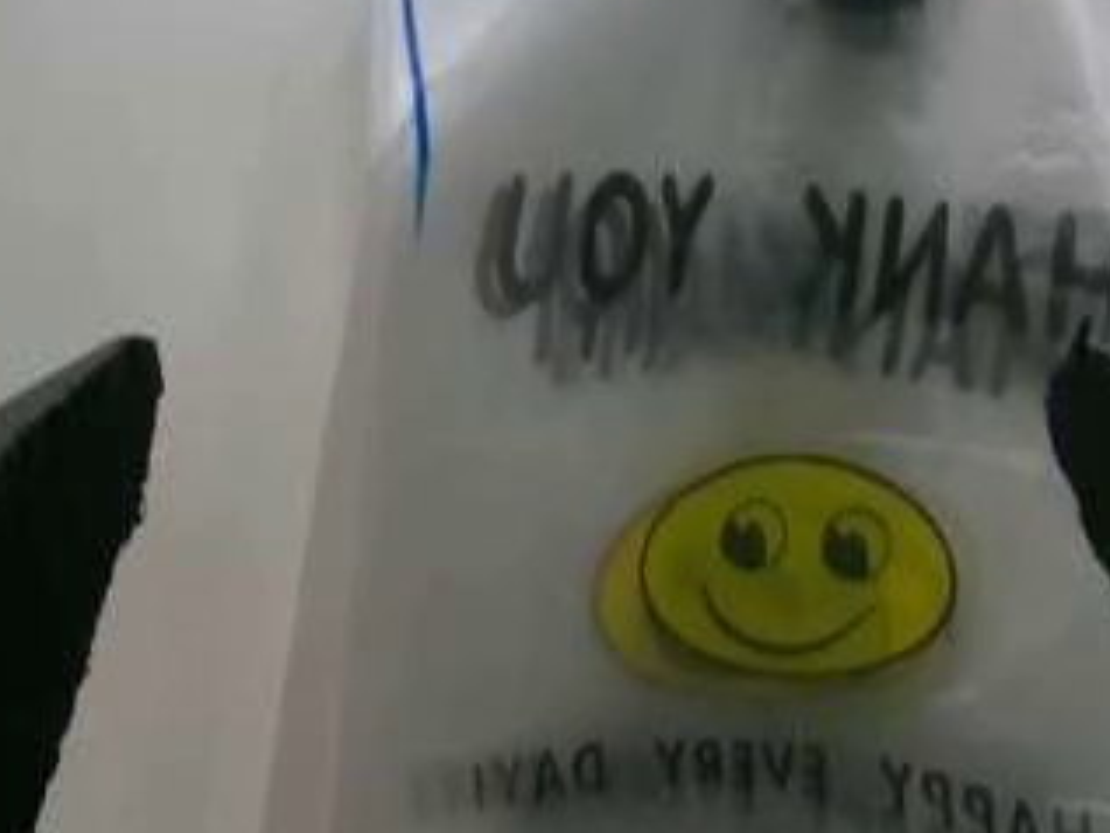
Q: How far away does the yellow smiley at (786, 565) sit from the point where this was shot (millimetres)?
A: approx. 392mm
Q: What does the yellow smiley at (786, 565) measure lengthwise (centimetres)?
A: approx. 11.9cm
